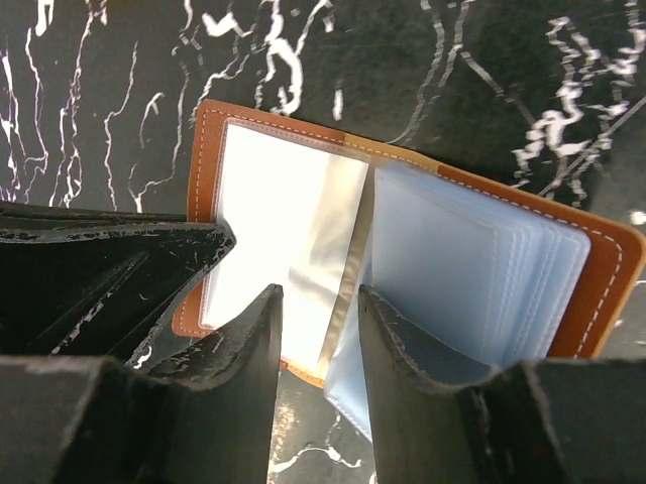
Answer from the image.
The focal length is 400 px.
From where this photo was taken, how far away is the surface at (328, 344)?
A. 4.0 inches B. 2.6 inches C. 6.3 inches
C
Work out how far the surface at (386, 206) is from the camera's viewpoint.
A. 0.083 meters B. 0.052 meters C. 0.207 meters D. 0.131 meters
D
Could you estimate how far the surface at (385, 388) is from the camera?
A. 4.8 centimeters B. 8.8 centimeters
B
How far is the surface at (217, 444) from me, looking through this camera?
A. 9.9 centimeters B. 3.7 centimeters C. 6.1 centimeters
C
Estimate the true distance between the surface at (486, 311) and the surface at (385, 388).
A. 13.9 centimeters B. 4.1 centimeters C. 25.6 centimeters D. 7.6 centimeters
B
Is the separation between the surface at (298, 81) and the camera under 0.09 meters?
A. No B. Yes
A
